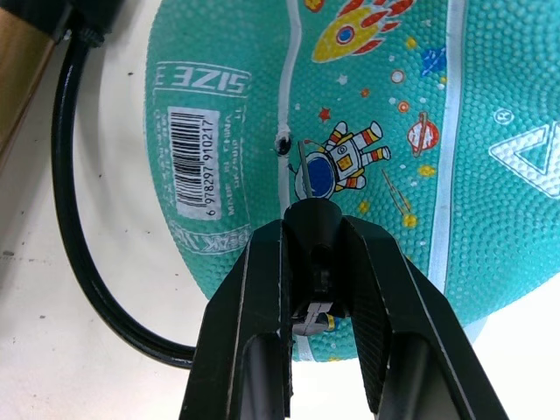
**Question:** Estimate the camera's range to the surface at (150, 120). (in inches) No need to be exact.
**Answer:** ~4 in

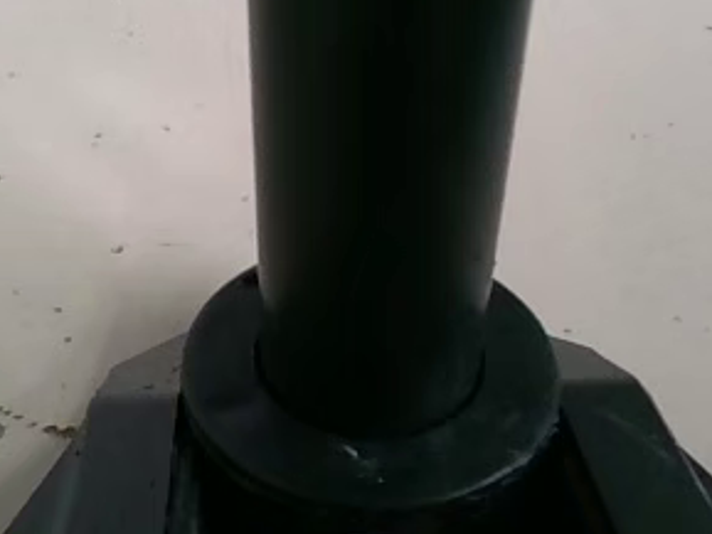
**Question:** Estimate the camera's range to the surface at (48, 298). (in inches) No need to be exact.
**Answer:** ~4 in

